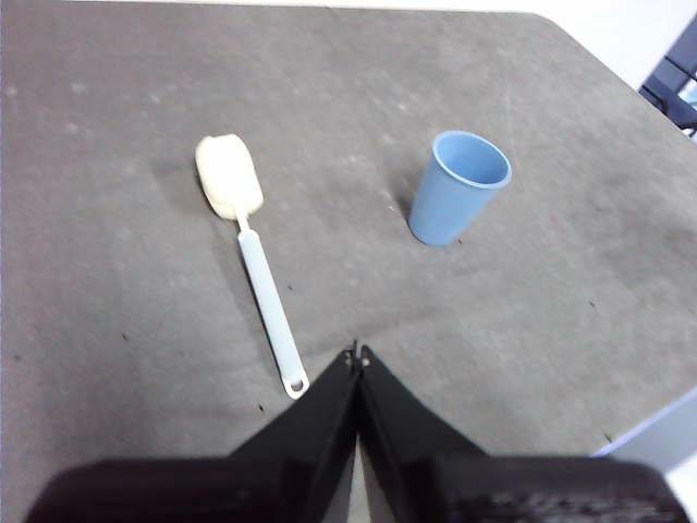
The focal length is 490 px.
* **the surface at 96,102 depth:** 55.3 cm
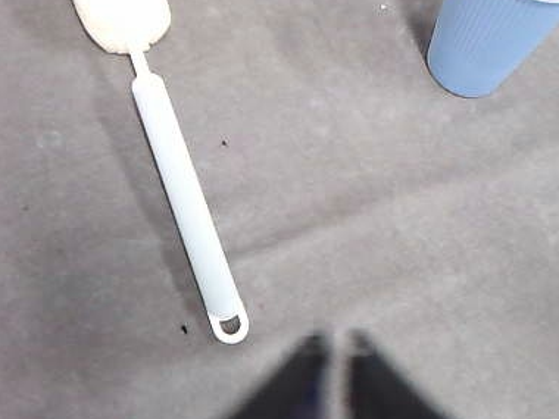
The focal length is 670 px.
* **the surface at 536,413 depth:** 36.5 cm
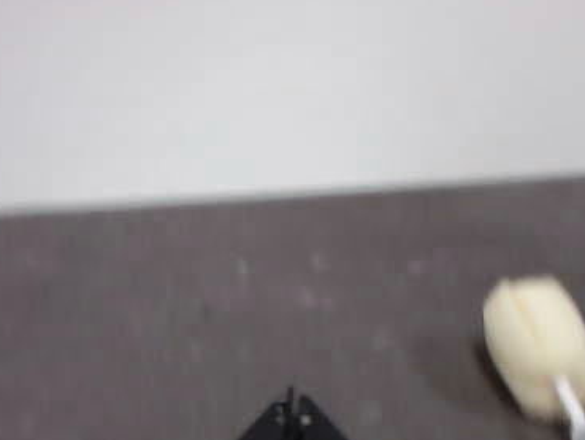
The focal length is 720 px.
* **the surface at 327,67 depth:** 73.3 cm
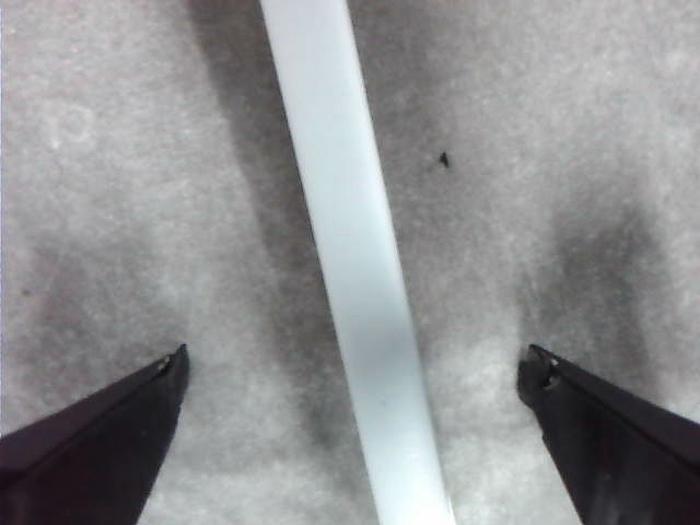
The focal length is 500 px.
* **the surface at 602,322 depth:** 13.8 cm
